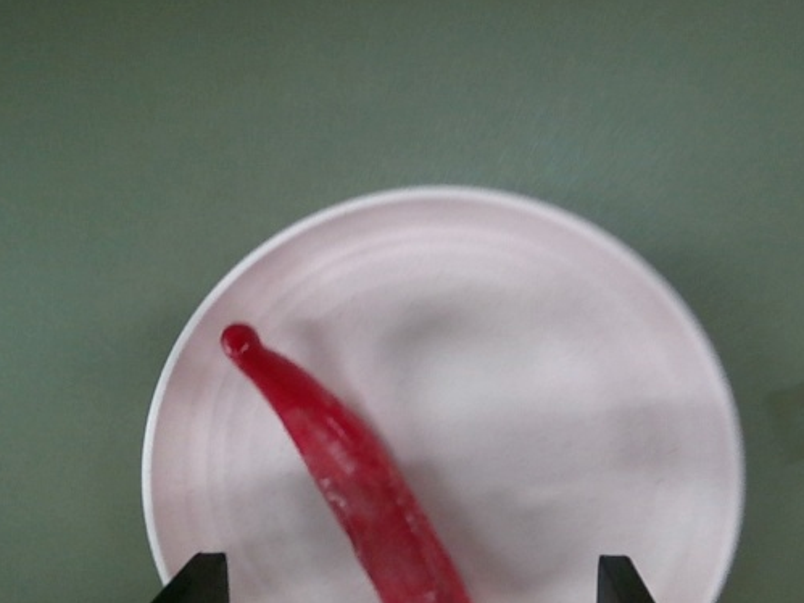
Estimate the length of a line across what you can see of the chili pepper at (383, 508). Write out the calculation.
Physical span ≈ 2.6 cm
Edge pixels: (343, 531), (412, 493)
Apparent span = √((412 − 343)² + (531 − 493)²) = 79 px
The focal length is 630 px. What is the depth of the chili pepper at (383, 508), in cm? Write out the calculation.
Depth = focal length × physical span / apparent span = 630 × 2.6 / 79 = 20.7 cm
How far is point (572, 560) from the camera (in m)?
0.23
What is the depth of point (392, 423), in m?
0.23
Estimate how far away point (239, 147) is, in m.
0.22
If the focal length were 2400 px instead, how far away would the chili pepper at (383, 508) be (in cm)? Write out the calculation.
Depth = focal length × physical span / apparent span = 2400 × 2.6 / 79 = 79.0 cm
